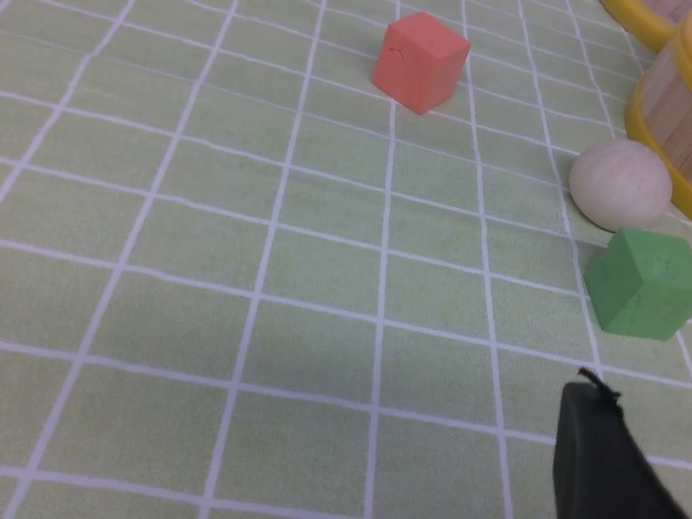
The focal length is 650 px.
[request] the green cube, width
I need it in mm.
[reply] 55
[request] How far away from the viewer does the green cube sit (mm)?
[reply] 276
